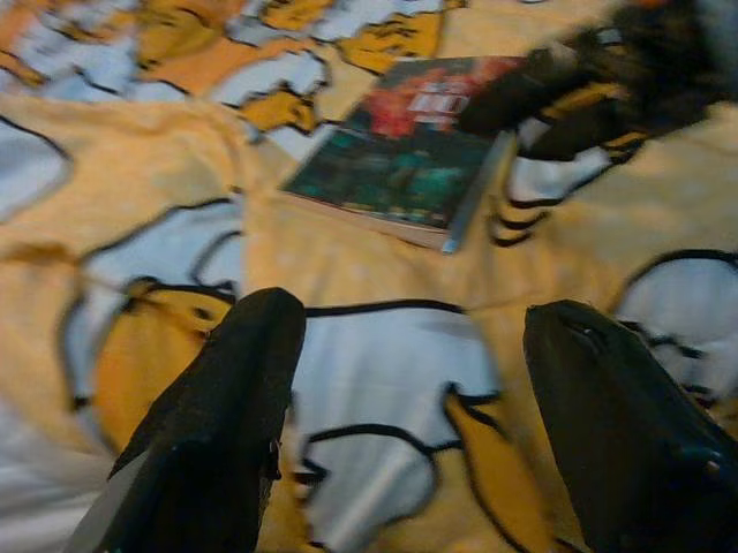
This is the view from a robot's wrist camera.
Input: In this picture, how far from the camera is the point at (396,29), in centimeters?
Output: 49.1cm, roughly.
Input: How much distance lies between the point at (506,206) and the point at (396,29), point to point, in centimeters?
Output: Best guess: 28.2cm.
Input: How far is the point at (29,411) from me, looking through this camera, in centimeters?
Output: The camera is 28.5cm from the point at (29,411).
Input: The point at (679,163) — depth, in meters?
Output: It's about 0.317m away.
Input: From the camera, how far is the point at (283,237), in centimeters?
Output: Close to 30.7cm.
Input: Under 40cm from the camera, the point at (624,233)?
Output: yep
